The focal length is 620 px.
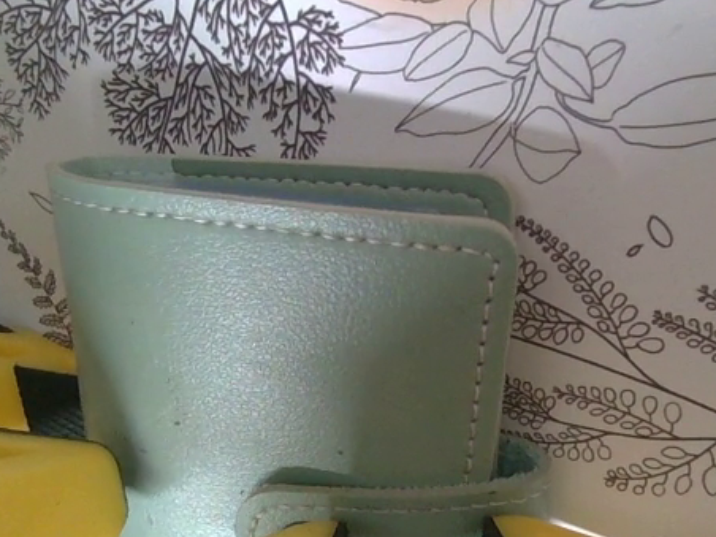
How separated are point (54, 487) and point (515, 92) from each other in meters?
0.083

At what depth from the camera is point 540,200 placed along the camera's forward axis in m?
0.085

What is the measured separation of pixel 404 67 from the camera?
8.9cm

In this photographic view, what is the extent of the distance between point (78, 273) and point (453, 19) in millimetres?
66

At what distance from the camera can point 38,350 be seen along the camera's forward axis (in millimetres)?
133

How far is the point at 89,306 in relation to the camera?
3.82 inches

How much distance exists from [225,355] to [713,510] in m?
0.074

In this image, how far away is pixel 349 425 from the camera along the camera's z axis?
8.8cm

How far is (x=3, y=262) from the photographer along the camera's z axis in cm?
14.1

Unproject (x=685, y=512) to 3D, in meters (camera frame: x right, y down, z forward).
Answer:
(0.049, 0.036, 0.086)

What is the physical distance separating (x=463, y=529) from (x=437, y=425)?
1.7 cm

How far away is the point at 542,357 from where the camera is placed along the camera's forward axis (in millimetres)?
90

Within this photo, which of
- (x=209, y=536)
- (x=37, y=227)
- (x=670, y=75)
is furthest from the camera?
(x=37, y=227)

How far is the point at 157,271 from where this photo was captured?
0.088m

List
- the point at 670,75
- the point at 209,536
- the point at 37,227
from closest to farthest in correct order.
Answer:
the point at 670,75, the point at 209,536, the point at 37,227

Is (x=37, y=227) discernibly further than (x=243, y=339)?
Yes

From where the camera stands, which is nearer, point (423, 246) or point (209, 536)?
point (423, 246)

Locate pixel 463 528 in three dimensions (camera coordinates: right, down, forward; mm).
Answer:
(15, 38, 87)

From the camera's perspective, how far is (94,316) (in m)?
0.097

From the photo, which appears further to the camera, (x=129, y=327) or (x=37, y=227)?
(x=37, y=227)

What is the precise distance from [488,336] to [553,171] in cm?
2.4

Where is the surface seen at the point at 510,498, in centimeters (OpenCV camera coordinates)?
(2.2, 3.3, 8.6)
